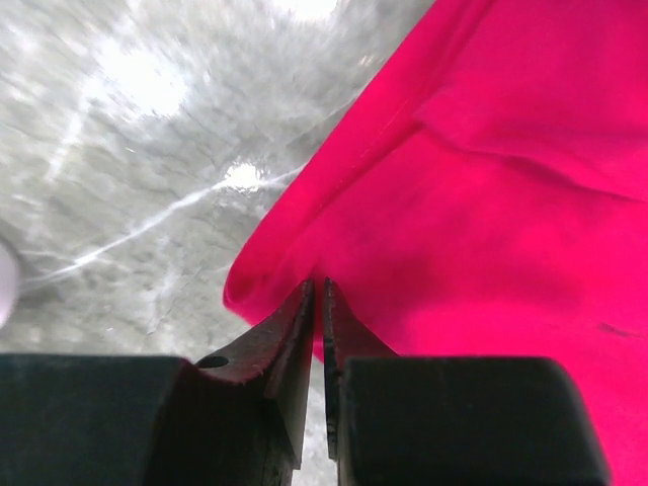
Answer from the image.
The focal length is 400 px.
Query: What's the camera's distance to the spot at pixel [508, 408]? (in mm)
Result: 31 mm
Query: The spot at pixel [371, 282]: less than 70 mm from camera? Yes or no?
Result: no
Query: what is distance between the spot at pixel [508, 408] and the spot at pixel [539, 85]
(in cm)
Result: 12.3 cm
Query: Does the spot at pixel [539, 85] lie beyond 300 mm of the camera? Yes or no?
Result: no
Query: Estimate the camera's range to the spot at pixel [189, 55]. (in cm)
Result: 13.3 cm
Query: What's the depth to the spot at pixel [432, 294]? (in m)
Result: 0.151 m
